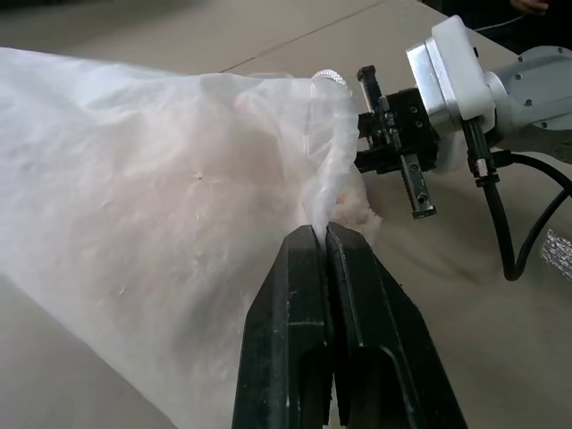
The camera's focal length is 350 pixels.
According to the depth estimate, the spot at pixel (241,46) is 34.2 centimeters from the camera.
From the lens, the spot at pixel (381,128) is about 19.9 centimeters away.
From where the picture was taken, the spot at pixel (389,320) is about 6.1 centimeters away.
